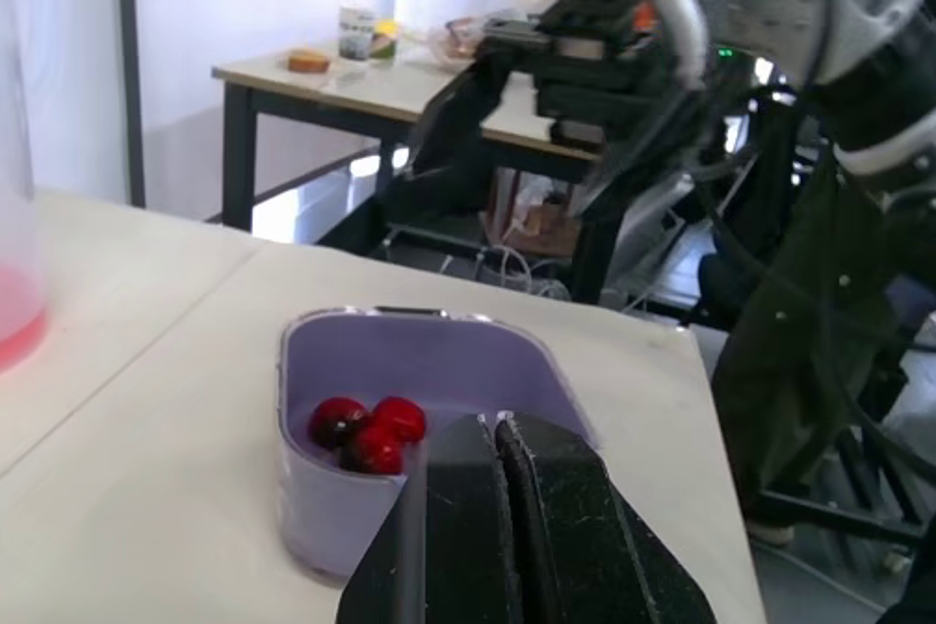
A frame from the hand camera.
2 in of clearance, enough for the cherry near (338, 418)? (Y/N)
Y

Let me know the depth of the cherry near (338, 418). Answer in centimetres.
Somewhere near 38.1 cm.

